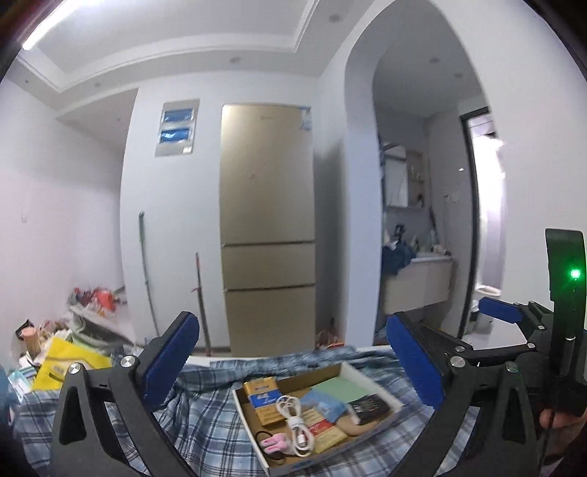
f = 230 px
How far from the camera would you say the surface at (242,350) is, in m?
1.23 meters

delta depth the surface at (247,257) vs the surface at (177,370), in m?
1.10 meters

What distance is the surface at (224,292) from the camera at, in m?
1.18 meters

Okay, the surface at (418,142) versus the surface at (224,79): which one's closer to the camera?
the surface at (224,79)

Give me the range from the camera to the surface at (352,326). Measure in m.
1.45 meters

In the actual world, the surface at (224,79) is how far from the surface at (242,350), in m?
2.10 meters

